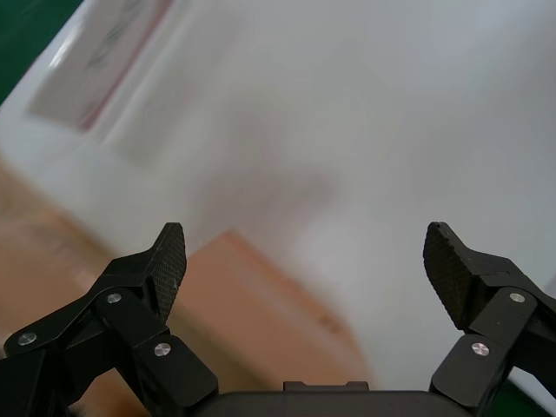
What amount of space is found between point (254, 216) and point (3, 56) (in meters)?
0.374

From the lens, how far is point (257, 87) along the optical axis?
15.80 inches

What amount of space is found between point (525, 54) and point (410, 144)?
149mm

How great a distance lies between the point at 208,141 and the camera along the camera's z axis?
1.329 ft

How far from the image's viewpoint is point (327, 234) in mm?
401

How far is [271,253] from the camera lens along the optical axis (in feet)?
1.321

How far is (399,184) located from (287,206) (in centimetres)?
11.9

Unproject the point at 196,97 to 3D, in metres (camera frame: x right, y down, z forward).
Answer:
(-0.087, -0.119, 0.405)

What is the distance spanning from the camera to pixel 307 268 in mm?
404

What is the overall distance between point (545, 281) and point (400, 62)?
0.272 meters

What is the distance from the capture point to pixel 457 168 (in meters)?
0.396

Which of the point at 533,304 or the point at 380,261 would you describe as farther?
the point at 380,261

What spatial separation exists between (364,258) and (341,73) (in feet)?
0.641

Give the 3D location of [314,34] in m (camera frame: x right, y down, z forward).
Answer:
(0.037, -0.181, 0.394)

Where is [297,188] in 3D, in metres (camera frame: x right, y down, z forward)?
(0.020, -0.021, 0.400)

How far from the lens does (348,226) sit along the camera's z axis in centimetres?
40.0

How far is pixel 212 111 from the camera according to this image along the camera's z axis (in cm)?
40.5

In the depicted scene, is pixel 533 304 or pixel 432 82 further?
pixel 432 82

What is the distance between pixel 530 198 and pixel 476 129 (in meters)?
0.091

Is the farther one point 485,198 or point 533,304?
point 485,198

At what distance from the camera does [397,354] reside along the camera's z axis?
0.407 meters
